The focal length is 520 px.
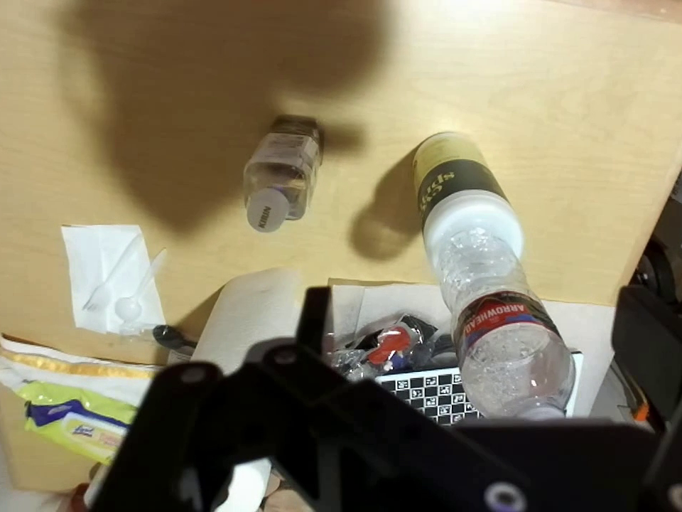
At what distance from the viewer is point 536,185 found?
2.050 ft

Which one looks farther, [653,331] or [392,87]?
[392,87]

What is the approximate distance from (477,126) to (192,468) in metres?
0.569

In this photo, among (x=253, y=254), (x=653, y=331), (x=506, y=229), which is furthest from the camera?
(x=253, y=254)

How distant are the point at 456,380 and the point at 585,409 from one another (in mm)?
238

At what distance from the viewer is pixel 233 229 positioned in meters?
0.675

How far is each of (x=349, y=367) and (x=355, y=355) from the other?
20 millimetres

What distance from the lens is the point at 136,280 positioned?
0.713 meters

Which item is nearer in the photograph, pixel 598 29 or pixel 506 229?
pixel 506 229

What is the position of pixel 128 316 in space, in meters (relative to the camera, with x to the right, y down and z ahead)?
(-0.288, 0.082, 0.737)

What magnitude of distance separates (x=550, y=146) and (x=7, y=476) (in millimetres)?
1071

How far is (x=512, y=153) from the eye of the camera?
0.607m

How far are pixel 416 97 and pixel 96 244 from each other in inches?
17.43

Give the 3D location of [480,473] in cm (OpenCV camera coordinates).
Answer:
(2.0, 3.1, 7.2)

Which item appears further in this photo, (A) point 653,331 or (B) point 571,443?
(A) point 653,331

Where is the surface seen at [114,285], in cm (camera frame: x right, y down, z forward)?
(-29.8, 3.9, 71.6)

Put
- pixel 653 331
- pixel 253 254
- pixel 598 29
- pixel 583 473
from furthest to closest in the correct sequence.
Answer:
pixel 253 254, pixel 598 29, pixel 653 331, pixel 583 473

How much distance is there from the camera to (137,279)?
712 millimetres

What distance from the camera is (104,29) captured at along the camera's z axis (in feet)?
1.871

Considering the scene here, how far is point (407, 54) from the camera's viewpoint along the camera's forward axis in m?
0.560

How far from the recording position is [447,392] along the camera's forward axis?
29.42 inches

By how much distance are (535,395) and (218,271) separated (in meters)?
0.514

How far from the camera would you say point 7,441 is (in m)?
0.891
